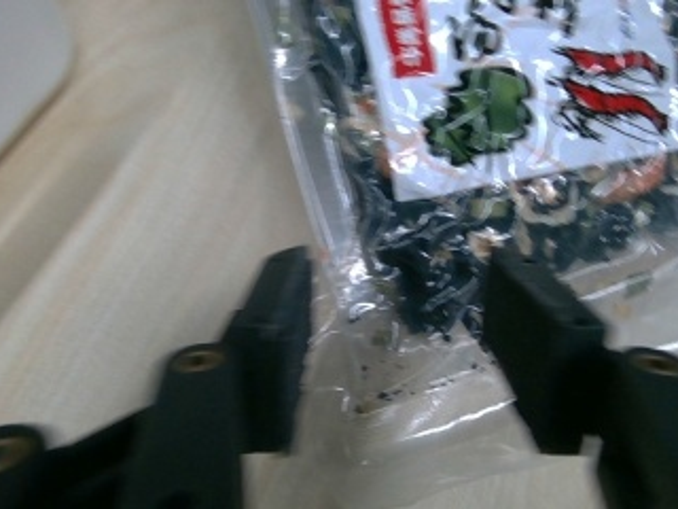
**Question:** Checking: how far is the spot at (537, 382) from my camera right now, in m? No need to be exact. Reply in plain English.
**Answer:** In camera coordinates, the spot at (537, 382) has a depth of 0.08 m.

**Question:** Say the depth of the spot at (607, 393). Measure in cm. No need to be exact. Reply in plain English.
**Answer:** In camera coordinates, the spot at (607, 393) has a depth of 7 cm.

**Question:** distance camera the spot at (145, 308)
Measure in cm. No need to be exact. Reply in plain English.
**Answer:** The distance from the camera to the spot at (145, 308) is 14 cm.

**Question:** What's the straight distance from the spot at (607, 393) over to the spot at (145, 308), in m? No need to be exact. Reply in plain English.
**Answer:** A straight line from the spot at (607, 393) to the spot at (145, 308) would be 0.12 m long.

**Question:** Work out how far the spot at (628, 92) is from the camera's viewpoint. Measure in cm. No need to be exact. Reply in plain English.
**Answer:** The estimated depth of the spot at (628, 92) from the camera is 15 cm.

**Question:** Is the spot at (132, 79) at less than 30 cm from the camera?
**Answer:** Yes

